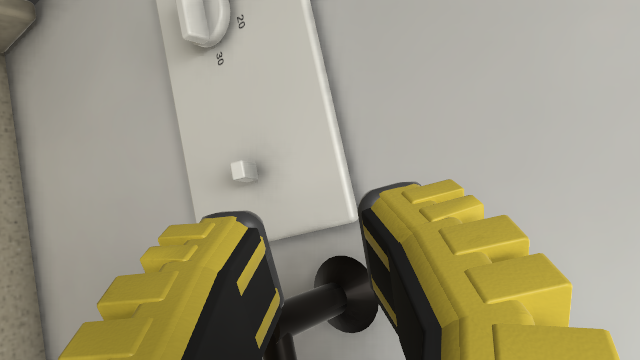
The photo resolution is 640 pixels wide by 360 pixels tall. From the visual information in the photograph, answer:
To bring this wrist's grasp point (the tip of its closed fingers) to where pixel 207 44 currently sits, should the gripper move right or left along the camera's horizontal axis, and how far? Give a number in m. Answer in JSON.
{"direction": "left", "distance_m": 0.067}

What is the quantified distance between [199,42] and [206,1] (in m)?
0.03

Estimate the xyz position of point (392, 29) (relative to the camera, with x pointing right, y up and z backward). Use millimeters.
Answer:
(34, 71, -216)

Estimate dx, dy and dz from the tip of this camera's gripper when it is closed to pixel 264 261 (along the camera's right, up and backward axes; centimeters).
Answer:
(-1.4, 0.3, 0.0)

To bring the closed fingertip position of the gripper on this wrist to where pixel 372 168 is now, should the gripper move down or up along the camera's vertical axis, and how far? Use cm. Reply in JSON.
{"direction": "up", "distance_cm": 2.9}

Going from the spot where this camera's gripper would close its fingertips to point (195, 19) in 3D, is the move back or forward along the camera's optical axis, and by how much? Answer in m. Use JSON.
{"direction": "forward", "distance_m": 0.145}

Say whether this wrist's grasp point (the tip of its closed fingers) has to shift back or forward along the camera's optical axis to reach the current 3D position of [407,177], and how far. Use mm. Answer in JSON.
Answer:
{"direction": "forward", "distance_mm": 97}

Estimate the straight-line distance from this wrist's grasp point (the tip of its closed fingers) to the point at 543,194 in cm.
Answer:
11.0

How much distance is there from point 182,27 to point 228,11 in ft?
0.09

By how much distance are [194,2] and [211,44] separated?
0.97 inches

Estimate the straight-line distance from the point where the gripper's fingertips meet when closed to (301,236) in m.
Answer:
0.14

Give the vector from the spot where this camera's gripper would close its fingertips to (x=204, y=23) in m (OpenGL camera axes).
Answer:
(-0.067, 0.115, -0.150)

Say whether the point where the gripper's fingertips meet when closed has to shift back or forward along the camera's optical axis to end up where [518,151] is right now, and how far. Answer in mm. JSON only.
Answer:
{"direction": "forward", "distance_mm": 68}

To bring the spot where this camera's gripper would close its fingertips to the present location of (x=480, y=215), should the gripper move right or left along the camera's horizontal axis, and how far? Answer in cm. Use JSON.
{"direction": "right", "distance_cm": 3.6}

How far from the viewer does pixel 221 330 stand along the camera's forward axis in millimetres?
89

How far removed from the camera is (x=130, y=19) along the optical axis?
0.34m

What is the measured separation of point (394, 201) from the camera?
10.7cm

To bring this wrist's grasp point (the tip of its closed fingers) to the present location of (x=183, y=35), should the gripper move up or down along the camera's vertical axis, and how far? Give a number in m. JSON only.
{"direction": "up", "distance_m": 0.105}

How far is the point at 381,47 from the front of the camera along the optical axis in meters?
0.22

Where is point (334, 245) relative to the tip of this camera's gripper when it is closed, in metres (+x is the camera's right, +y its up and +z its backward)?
(0.008, -0.011, -0.123)
